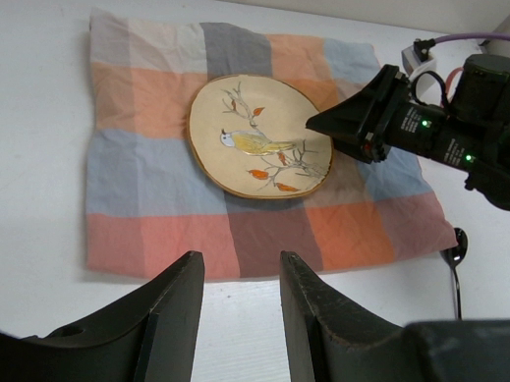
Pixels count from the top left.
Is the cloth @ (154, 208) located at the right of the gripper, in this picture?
No.
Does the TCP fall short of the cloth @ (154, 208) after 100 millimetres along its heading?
Yes.
